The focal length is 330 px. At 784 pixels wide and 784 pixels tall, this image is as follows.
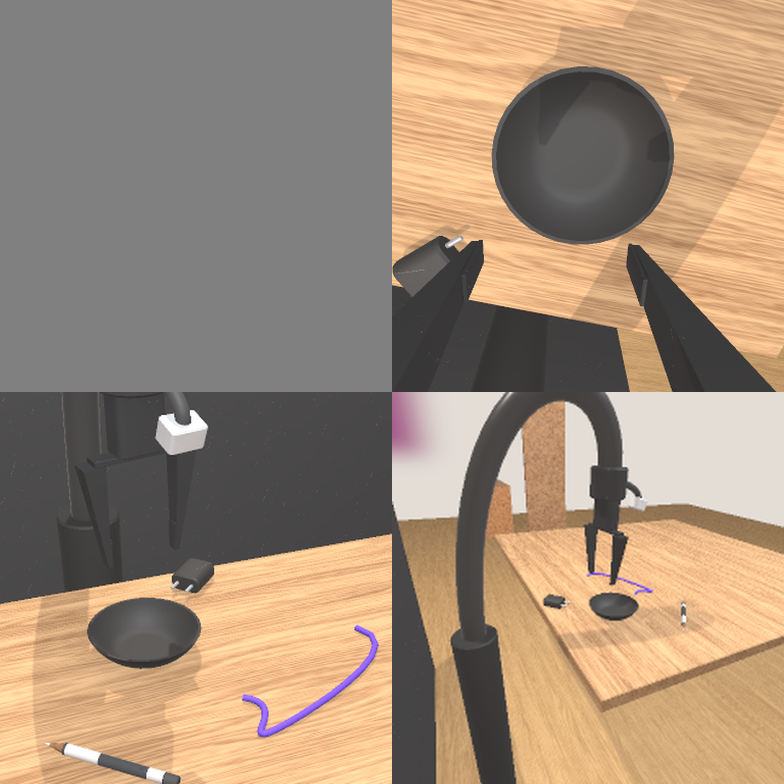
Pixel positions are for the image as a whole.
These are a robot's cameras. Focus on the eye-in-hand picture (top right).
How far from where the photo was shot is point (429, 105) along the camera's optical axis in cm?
23.2

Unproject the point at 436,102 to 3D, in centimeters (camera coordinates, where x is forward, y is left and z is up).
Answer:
(23.2, 10.8, 6.7)

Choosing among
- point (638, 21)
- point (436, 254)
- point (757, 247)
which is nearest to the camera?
point (638, 21)

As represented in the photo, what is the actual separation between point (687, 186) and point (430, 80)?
0.205 m

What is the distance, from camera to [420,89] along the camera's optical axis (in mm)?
228

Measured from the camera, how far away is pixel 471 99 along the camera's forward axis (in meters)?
0.233

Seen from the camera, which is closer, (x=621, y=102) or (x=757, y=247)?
(x=621, y=102)

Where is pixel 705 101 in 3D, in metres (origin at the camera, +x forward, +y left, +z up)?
(0.245, -0.083, 0.067)

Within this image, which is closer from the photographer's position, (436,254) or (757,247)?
(436,254)

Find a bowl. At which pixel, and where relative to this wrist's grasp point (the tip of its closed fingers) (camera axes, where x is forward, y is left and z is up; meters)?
(583, 155), offset (0.080, -0.013, 0.059)

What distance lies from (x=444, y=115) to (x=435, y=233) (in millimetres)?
96

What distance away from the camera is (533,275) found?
0.284 metres

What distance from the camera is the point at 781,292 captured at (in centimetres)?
30.5

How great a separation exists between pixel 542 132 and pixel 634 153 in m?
0.069

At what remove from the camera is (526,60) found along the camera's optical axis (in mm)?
227

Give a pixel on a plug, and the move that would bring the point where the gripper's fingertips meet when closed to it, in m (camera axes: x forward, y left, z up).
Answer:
[424, 262], offset (0.081, 0.109, -0.023)

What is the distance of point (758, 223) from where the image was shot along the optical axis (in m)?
0.280

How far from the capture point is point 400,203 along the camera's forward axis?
0.255 meters

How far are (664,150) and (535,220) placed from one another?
10.2 cm
